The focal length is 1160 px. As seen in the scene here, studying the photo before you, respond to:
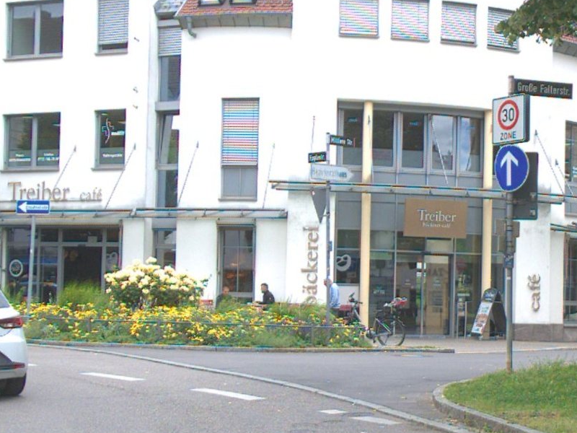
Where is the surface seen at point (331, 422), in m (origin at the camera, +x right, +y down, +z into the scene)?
(0.44, 2.01, 11.88)

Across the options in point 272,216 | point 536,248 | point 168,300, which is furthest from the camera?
point 536,248

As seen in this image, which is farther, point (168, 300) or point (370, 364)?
point (168, 300)

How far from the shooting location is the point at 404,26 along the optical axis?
3260cm

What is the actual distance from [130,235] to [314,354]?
13139 millimetres

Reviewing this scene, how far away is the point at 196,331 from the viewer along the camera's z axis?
23.0 m

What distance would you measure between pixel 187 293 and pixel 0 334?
13.3 meters

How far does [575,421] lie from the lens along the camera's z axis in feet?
32.3

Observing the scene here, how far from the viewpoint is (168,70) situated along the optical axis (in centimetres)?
3454

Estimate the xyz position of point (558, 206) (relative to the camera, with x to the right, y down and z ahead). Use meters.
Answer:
(8.09, -0.32, 34.43)

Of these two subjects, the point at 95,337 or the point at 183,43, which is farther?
the point at 183,43

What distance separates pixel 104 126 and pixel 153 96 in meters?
1.69

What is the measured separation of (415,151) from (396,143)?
5.41 m

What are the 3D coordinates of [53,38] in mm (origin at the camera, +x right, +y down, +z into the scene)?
(-7487, -5406, 38394)

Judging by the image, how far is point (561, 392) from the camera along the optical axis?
11747mm

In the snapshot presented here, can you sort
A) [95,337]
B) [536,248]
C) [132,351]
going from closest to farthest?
[132,351] < [95,337] < [536,248]

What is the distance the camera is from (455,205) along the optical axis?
106ft

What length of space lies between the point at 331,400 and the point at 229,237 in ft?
74.0

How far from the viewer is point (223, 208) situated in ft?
108

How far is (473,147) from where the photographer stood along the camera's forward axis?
37.6 meters

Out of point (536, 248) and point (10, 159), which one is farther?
point (10, 159)

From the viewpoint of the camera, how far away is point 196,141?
33.3 m

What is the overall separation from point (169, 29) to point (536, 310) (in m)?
13.2
